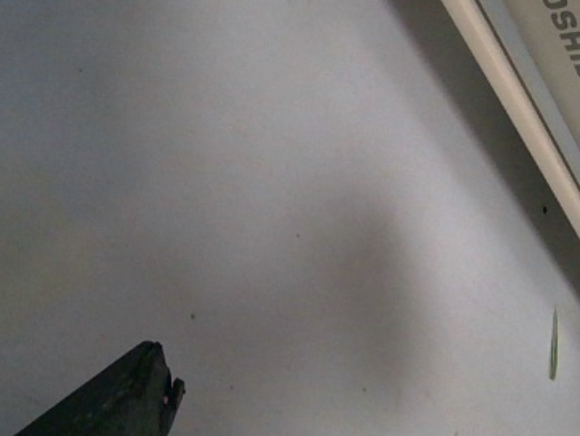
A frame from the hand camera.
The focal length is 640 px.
pixel (553, 183) depth from viewpoint: 0.195 metres
pixel (151, 82) z-depth: 0.138 metres
depth at pixel (532, 398): 0.247 metres
